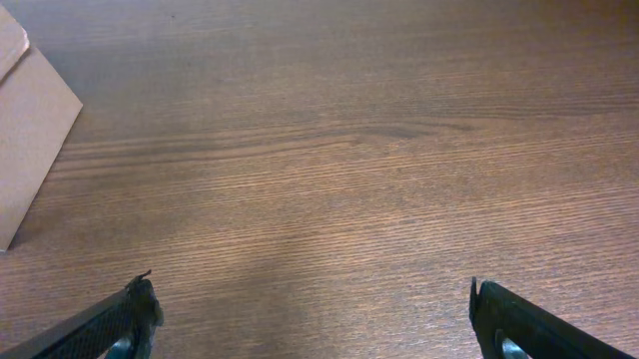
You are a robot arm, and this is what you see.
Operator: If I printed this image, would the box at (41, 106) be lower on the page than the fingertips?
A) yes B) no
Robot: B)
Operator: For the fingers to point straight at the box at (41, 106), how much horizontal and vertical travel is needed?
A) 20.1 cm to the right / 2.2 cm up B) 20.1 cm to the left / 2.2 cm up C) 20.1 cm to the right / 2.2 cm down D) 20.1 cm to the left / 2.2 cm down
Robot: B)
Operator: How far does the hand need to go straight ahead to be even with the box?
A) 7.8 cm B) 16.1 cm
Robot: B)
